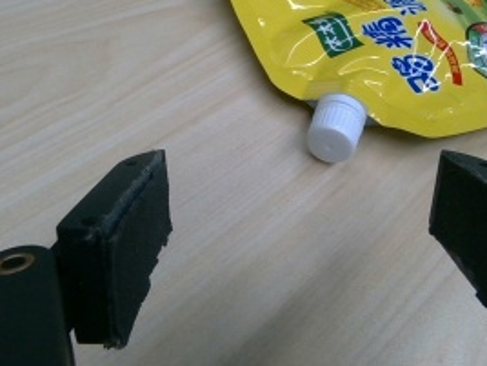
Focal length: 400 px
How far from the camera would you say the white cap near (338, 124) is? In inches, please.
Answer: The white cap near (338, 124) sits about 5.9 inches away.
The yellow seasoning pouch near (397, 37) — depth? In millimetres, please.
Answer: I'd estimate 196 millimetres.
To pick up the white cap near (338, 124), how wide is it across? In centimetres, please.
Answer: 1.8 centimetres or so.
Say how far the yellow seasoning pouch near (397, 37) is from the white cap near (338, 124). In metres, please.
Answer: Straight line: 0.076 metres.
